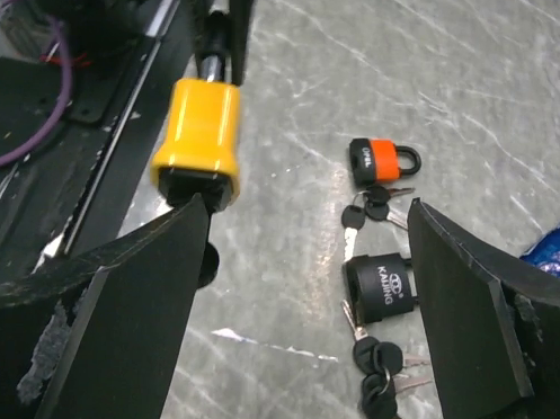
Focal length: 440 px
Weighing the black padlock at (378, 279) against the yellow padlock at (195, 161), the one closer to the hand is the yellow padlock.
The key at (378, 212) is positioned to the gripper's right.
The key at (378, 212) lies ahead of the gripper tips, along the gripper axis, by 0.155 metres.
